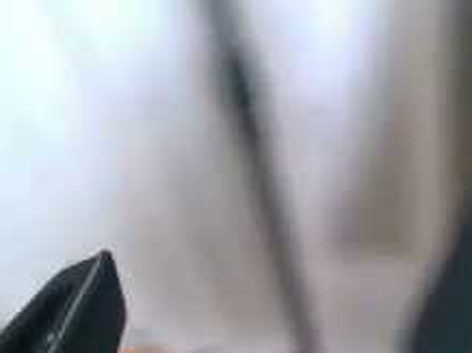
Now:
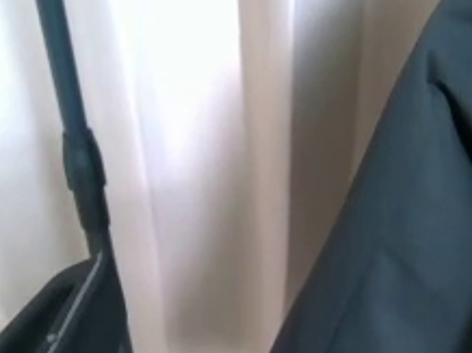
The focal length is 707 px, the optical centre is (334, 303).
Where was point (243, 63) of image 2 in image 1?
out of view
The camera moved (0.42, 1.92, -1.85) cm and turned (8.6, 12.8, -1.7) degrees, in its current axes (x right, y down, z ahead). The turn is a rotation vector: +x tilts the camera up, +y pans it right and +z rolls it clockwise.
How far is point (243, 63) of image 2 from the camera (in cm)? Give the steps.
In image 1: out of view, so can't triangulate
Depth by eye ~ 72.4 cm
